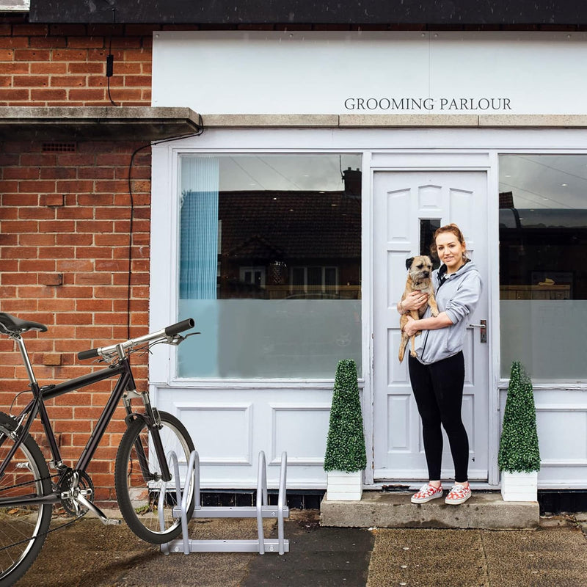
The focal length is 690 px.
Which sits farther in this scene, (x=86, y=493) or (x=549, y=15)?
(x=549, y=15)

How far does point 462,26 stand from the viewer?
17.0 feet

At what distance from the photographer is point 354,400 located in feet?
15.7

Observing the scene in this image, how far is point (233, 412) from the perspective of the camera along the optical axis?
521 centimetres

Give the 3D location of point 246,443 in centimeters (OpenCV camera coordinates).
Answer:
(-35, 114, 519)

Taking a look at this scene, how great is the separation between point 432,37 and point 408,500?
3.42 m

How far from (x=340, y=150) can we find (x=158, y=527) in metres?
3.04

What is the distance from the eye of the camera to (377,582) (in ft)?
12.4

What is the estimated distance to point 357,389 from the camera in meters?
4.83

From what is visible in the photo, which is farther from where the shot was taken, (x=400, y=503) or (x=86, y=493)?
(x=400, y=503)

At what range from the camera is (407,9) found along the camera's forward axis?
508 centimetres

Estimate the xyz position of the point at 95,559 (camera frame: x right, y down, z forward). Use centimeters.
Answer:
(-120, 162, 417)

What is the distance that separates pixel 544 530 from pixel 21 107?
4.71 meters

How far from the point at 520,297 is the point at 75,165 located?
3560mm

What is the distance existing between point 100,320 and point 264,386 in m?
1.35

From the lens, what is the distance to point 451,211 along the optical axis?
519 cm

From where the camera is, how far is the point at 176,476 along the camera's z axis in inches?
170

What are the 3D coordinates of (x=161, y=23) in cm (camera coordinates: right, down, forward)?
(-100, -206, 523)

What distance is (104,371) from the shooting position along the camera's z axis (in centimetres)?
400

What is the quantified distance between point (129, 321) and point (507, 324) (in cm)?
287

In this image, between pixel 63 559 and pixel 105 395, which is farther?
pixel 105 395
